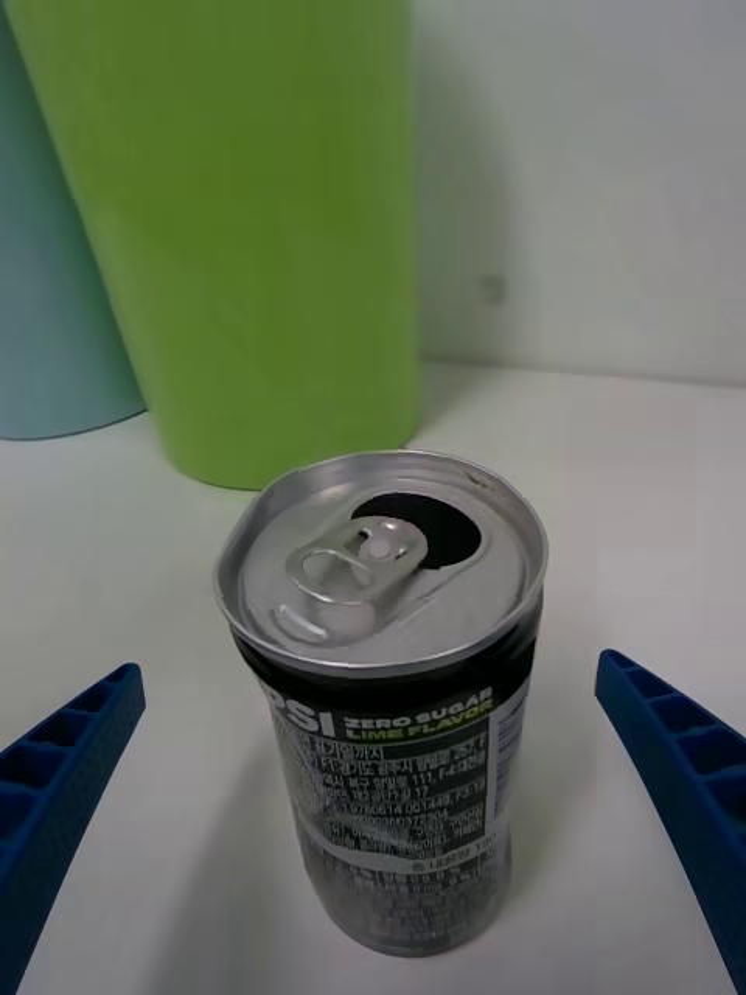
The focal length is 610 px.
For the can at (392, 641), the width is 1.6 in.
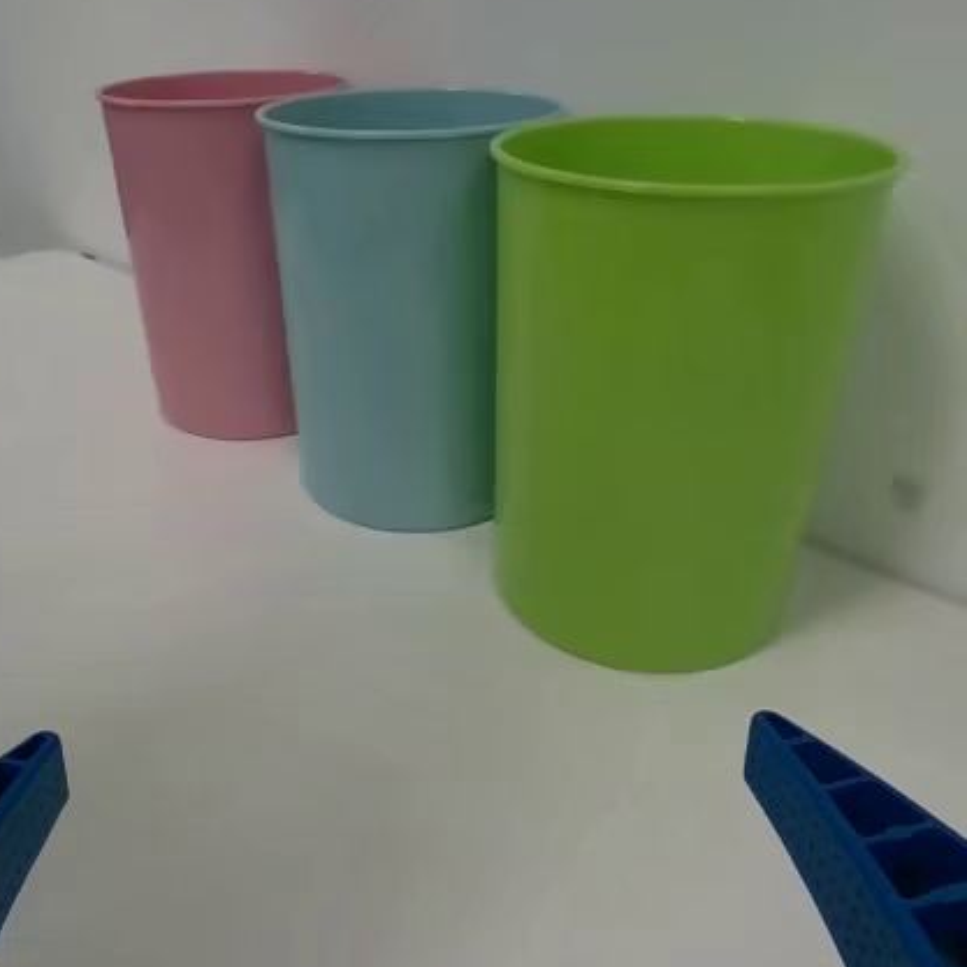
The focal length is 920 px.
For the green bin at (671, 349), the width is 5.6 in.
